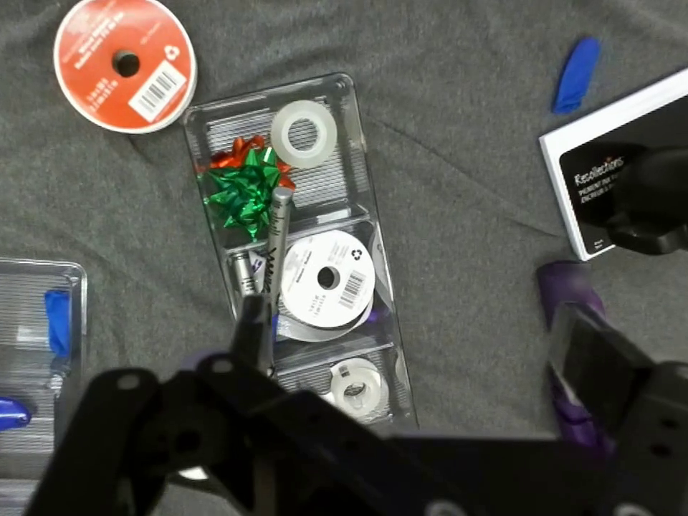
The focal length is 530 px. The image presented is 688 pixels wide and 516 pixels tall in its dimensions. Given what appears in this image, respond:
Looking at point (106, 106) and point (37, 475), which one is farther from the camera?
point (37, 475)

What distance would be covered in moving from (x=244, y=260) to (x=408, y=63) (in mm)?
214

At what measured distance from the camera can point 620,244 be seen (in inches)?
18.71

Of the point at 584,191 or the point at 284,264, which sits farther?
the point at 584,191

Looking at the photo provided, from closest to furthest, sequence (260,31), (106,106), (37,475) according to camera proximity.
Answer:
(106,106), (260,31), (37,475)

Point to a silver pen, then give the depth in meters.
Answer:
[279,229], 0.389 meters

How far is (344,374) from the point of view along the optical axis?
19.13 inches

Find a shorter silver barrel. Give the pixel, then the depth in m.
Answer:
(244, 272), 0.445 m

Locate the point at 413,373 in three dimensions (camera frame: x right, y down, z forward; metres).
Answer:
(0.067, 0.112, 0.514)

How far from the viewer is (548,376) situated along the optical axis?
539mm

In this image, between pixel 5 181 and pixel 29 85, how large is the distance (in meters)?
0.079

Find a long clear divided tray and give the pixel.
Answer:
(382,259)

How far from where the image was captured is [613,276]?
526 millimetres

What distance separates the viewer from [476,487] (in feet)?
0.275

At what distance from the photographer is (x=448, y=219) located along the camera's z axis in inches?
19.00

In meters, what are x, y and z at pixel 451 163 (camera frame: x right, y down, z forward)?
(0.095, -0.083, 0.470)

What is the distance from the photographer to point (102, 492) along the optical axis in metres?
0.077

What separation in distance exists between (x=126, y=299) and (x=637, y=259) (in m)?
0.482

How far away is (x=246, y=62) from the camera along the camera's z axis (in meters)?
0.419

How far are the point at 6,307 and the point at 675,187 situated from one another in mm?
548
